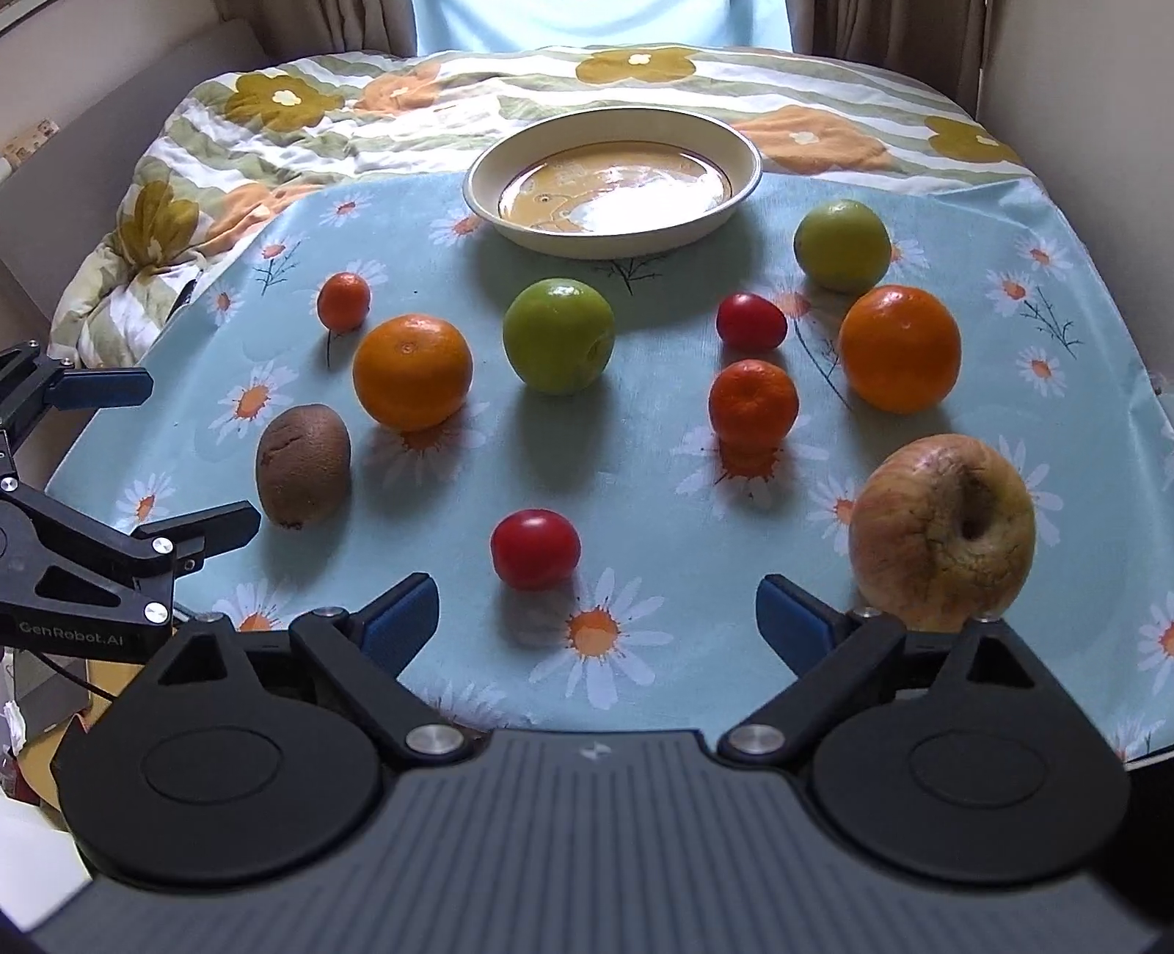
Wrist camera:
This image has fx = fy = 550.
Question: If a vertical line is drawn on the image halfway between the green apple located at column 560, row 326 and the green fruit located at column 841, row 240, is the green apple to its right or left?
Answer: Left

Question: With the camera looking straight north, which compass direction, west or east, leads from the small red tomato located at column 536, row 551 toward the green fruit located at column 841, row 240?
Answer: East

